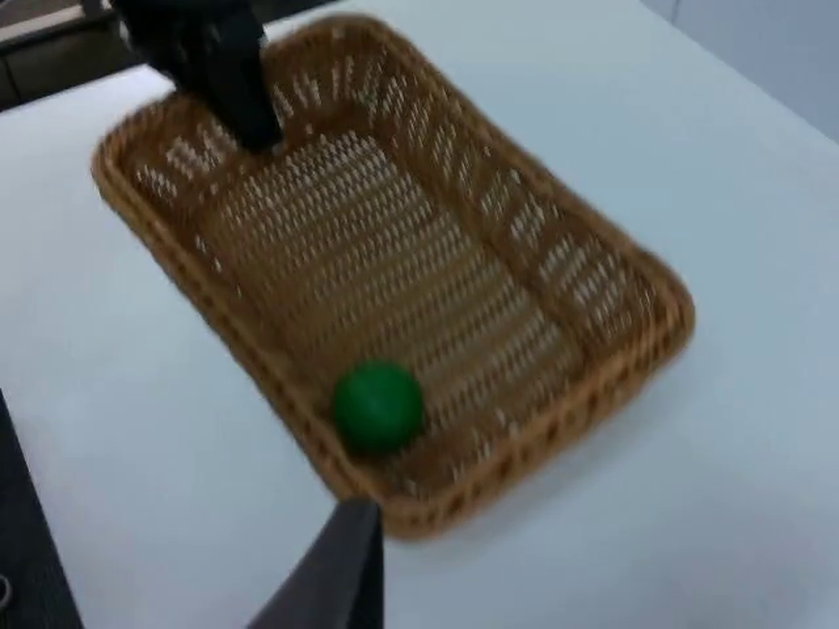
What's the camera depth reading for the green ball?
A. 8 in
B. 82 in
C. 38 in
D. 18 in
D.
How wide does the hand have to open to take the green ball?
2 in.
